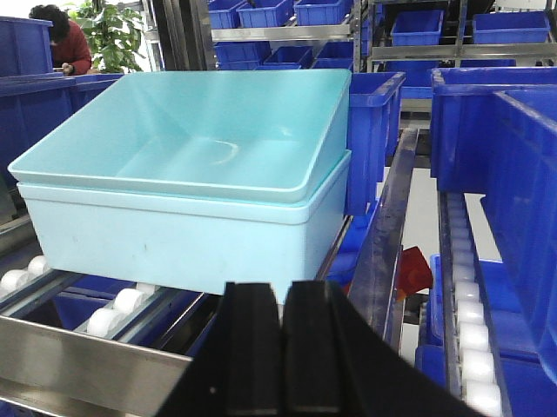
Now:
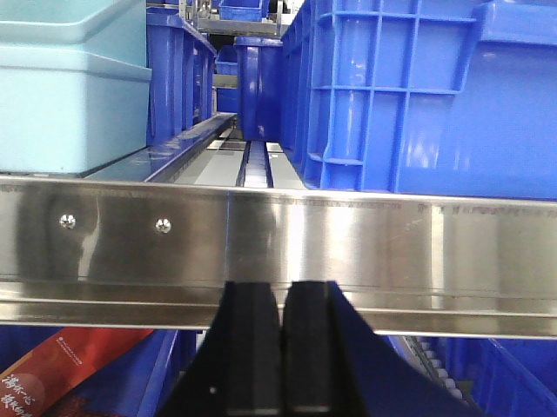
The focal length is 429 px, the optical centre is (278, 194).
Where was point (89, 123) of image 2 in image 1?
[306, 258]
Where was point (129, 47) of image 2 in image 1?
[335, 149]
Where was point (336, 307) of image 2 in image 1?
on the gripper
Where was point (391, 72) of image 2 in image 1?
out of view
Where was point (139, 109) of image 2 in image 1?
[340, 197]
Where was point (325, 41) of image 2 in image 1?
out of view
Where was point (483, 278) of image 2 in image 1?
out of view
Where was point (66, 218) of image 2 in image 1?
hidden
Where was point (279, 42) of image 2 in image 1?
[486, 88]
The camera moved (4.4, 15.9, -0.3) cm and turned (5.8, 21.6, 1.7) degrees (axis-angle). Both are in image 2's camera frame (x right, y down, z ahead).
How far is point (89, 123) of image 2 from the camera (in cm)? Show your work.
Same point in image 1: (306, 258)
Lens distortion: small
Corrected for the turn = (306, 258) rotated by (-5.8, -21.6, -1.7) degrees = (141, 310)
Shift in y = 310 - 123 = 187 px
Pixels from centre = 310 - 194 = 116 px
Depth = (focal length · move down - pixels from centre · move ahead) / shift = (429 · 15.9 - 116 · (-0.3)) / 187 = (6821.1 - (-34.8)) / 187 = 6855.9 / 187 = 36.7 cm
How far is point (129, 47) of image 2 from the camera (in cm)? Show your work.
Same point in image 1: (335, 149)
Lens distortion: small
Corrected for the turn = (335, 149) rotated by (-5.8, -21.6, -1.7) degrees = (170, 193)
Shift in y = 193 - 47 = 146 px
Pixels from centre = 193 - 194 = -1 px
Depth = (focal length · move down - pixels from centre · move ahead) / shift = (429 · 15.9 - (-1) · (-0.3)) / 146 = (6821.1 - 0.3) / 146 = 6820.8 / 146 = 46.7 cm
